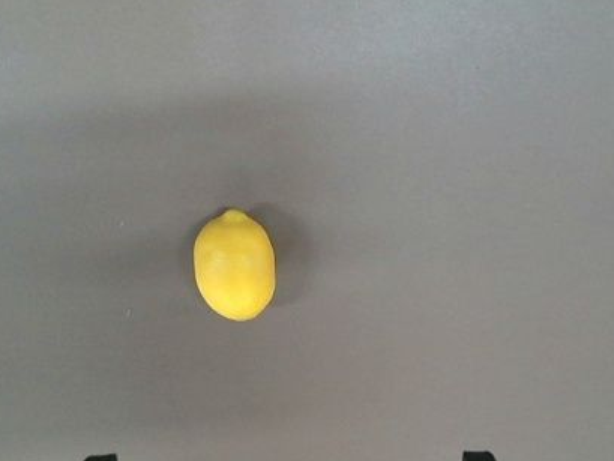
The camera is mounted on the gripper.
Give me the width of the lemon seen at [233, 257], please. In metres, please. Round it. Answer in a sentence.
I'd put it at 0.06 metres.
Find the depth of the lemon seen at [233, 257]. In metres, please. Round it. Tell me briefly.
Somewhere near 0.45 metres.
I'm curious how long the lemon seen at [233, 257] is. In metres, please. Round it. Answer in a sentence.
I'd guess 0.09 metres.
